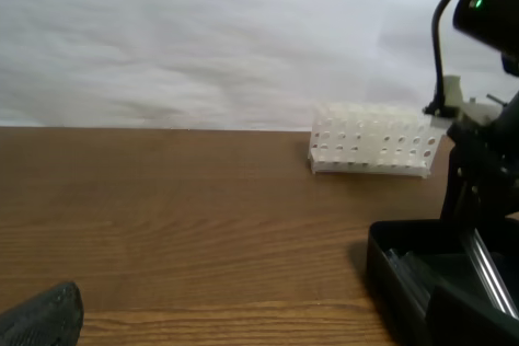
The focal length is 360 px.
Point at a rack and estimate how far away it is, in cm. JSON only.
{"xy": [376, 140], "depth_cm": 50.0}
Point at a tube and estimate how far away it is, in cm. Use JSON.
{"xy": [492, 274], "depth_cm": 31.4}
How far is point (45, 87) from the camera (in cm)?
57.4
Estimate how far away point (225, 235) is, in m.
0.393
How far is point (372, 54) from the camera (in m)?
0.599
